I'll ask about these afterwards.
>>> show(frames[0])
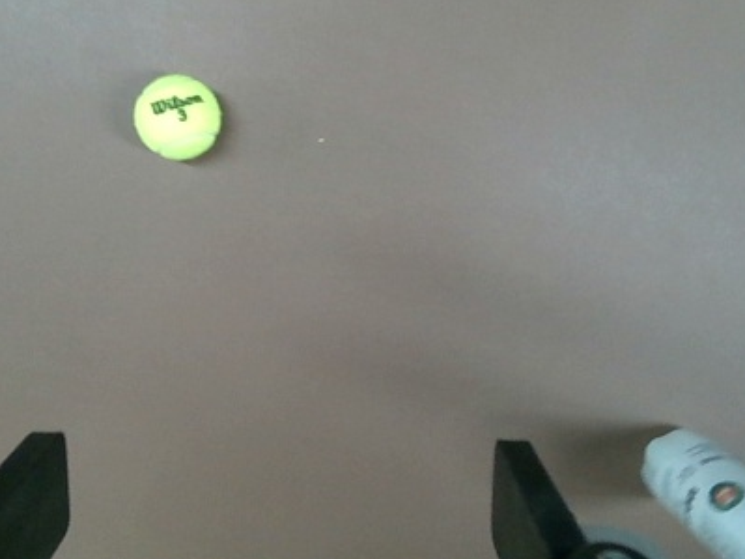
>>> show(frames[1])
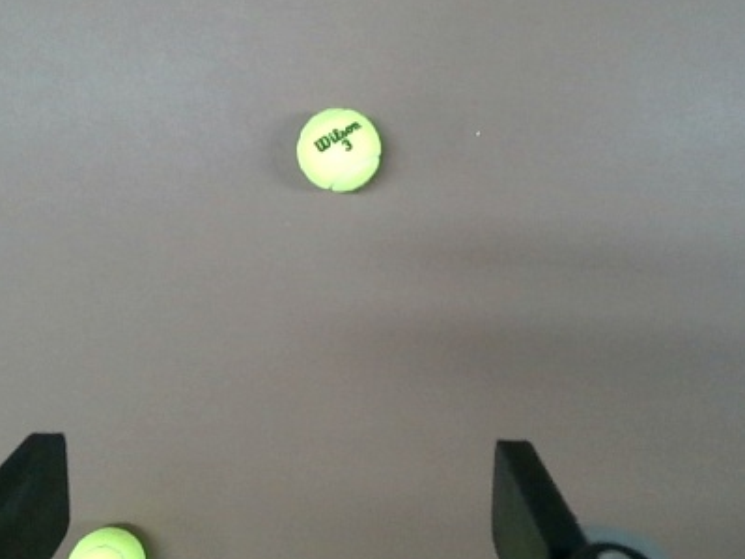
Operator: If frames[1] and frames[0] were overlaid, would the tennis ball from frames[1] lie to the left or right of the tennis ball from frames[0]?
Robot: right
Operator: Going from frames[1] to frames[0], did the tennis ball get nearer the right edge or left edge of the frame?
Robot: left edge
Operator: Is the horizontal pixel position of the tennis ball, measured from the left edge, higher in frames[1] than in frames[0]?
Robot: yes
